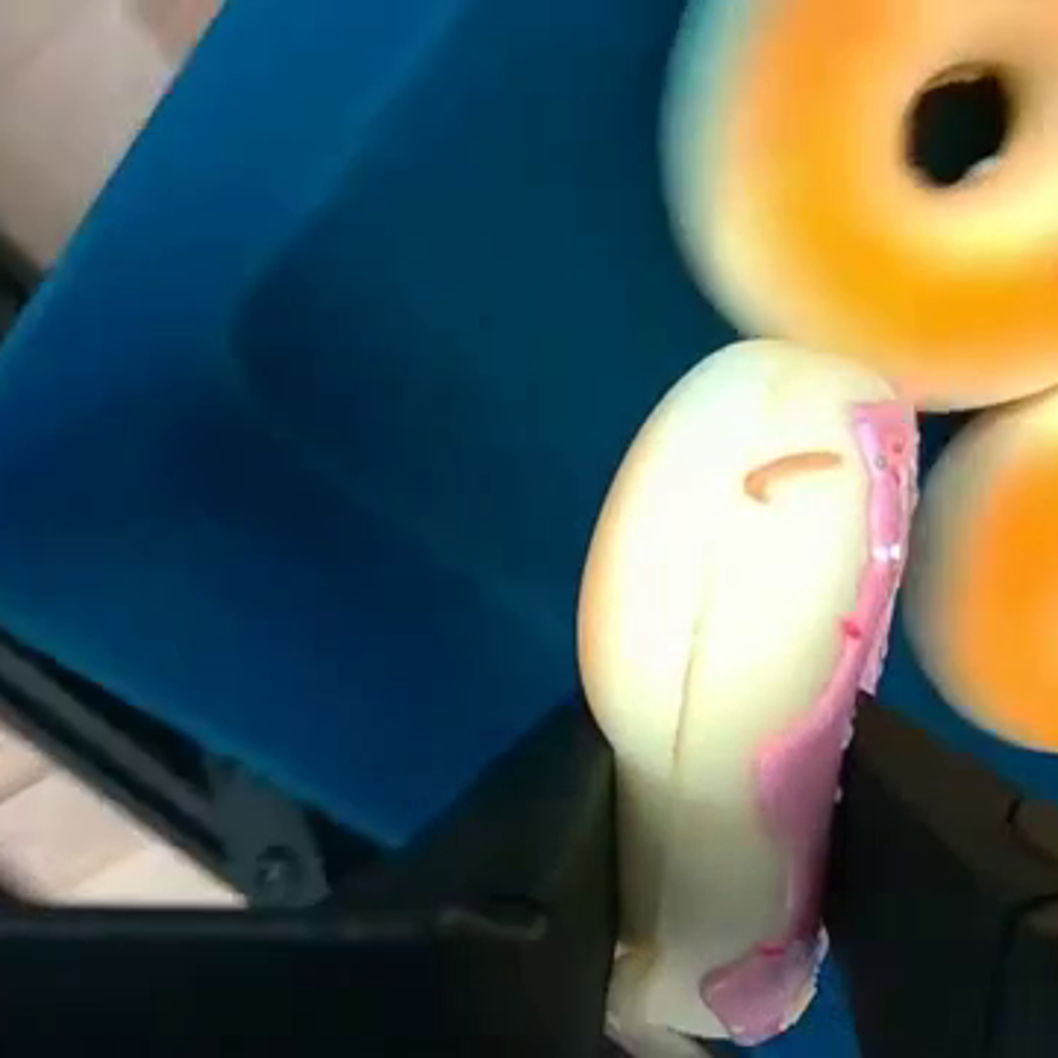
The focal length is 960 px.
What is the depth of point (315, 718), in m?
0.156
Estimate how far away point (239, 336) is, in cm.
17.4
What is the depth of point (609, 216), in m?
0.163
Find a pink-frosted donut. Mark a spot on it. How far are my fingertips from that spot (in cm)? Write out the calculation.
Where the fingertips would meet: pixel (716, 703), depth: about 11.0 cm
Pink-frosted donut: pixel (742, 648), depth: about 8.1 cm
Ahead = object depth - fingertip depth = 8.1 - 11.0 = -2.9 cm
Right of the fingertips: about 0.0 cm
Down from the fingertips: about -1.0 cm
Distance = sqrt(ahead^2 + right^2 + down^2) = sqrt((-2.9)^2 + 0.0^2 + (-1.0)^2) = 3.1 cm
